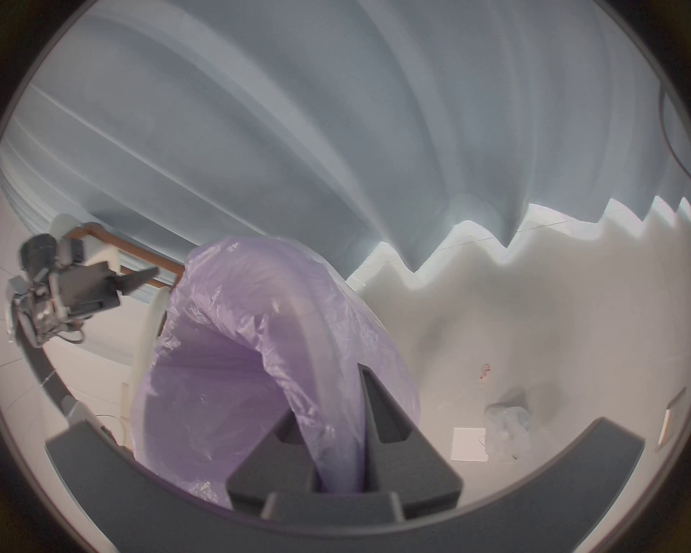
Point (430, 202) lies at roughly 31.7 centimetres from the camera.
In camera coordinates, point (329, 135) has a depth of 17.5 centimetres.
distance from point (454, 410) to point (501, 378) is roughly 10.7 centimetres
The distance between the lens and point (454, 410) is 27.9 centimetres.
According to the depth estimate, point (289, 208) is 34.4 centimetres from the camera.
